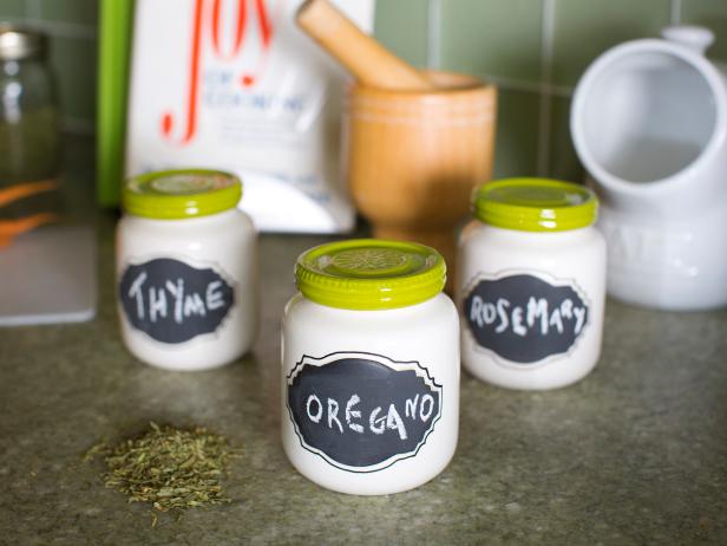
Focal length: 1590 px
What distance separates the pile of dried herbs at [168, 468] from the decorative label border at [380, 361] in meters?
=> 0.106 meters.
In the actual world, the white glass jar at [371, 368] is how far from the green jar lid at [369, 274] in meters?
=> 0.038 meters.
What's the depth to the green jar lid at [369, 274] in meters?
=> 0.628 meters.
How far back from the lens is point [181, 387] in meters?
=> 0.737 meters.
depth of the white glass jar at [371, 368]
Measure in meters.
=> 0.615 meters.
